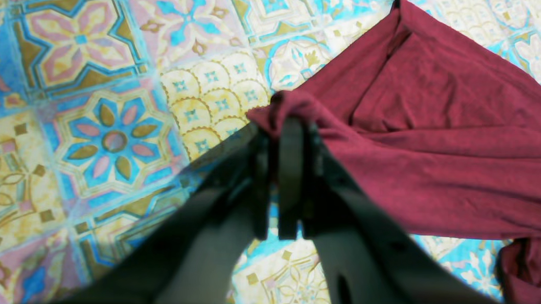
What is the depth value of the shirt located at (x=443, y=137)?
29.7 centimetres
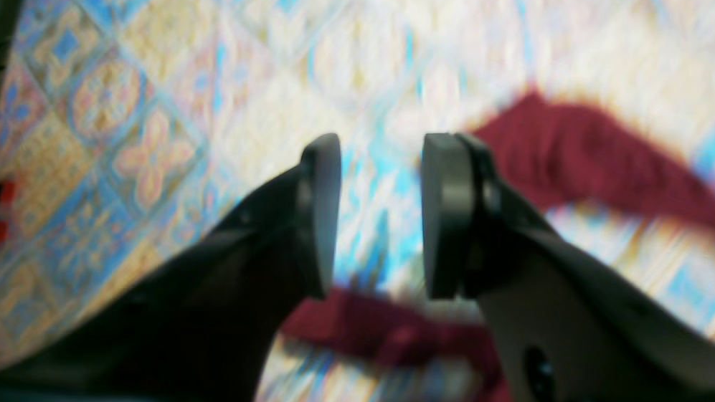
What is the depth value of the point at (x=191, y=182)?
33.4 centimetres
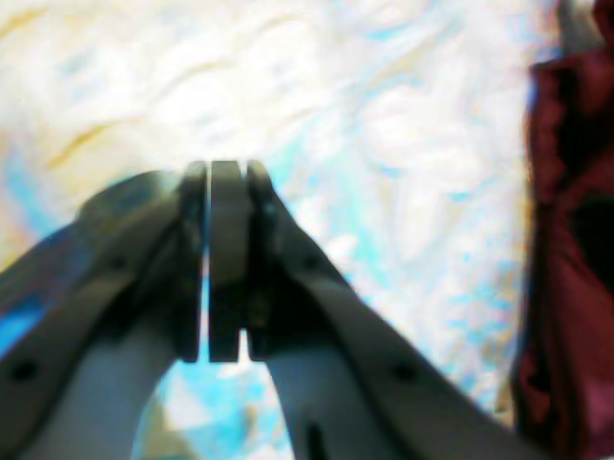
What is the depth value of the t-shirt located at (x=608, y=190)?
26.3 centimetres
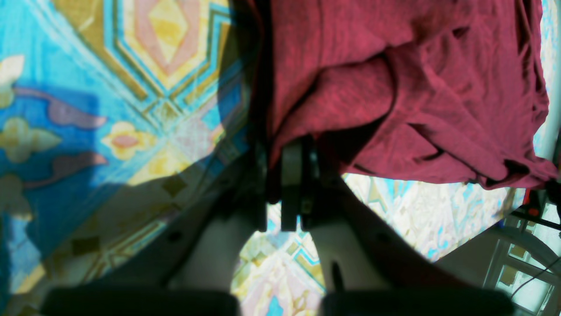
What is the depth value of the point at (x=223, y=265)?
8.1 centimetres
